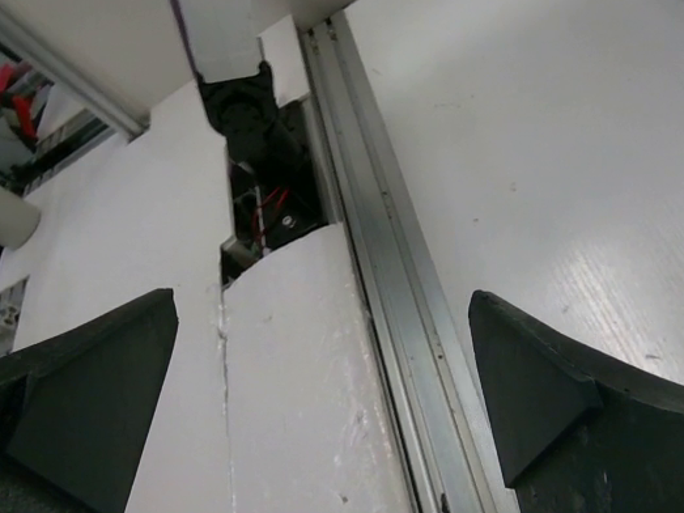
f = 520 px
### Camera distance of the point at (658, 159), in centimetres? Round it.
About 36 centimetres.

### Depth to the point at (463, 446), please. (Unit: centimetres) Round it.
About 35 centimetres.

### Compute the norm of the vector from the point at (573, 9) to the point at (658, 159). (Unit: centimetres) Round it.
About 19 centimetres.

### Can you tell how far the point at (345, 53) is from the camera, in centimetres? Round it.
About 63 centimetres.

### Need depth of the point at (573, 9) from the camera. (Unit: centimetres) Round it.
About 47 centimetres.

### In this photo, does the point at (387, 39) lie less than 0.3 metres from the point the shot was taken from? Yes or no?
No.

